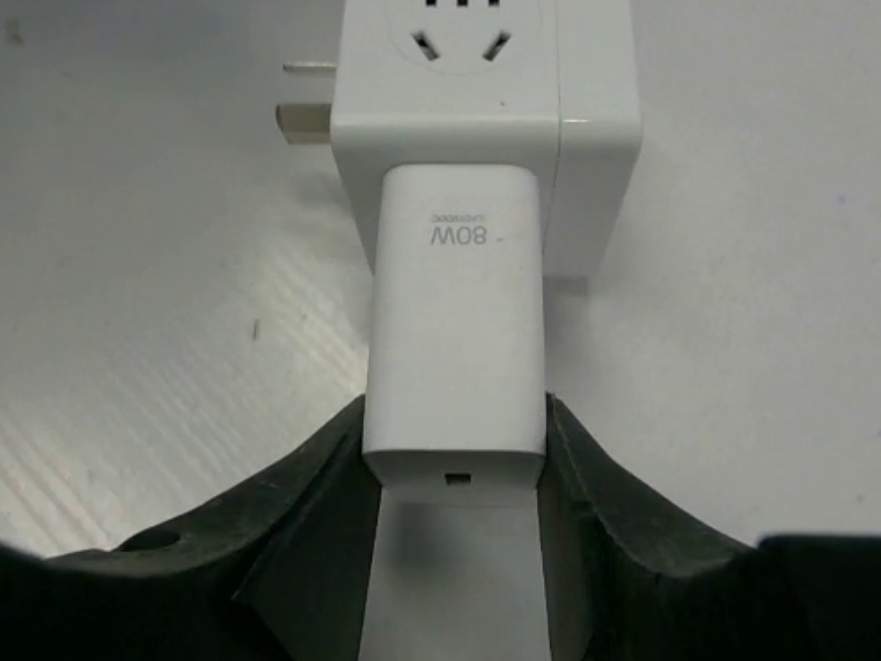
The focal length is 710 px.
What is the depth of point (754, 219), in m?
0.21
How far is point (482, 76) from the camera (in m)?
0.13
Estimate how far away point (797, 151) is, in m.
0.22
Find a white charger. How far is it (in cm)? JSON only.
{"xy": [487, 110], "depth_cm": 12.8}
